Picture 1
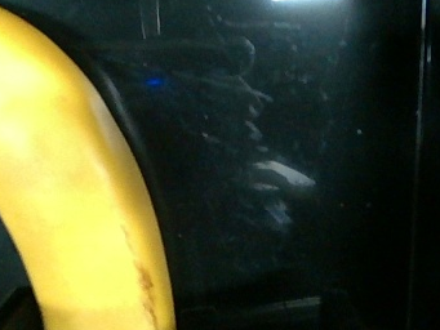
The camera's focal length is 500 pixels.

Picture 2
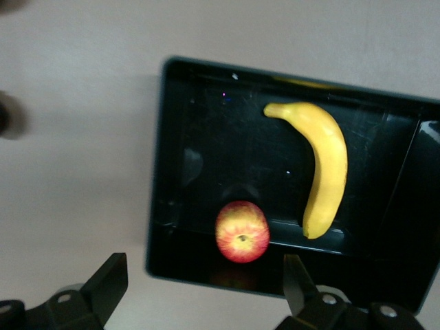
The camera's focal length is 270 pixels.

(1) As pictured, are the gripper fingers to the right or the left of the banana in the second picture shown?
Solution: Left
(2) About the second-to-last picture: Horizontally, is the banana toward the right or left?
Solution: Left
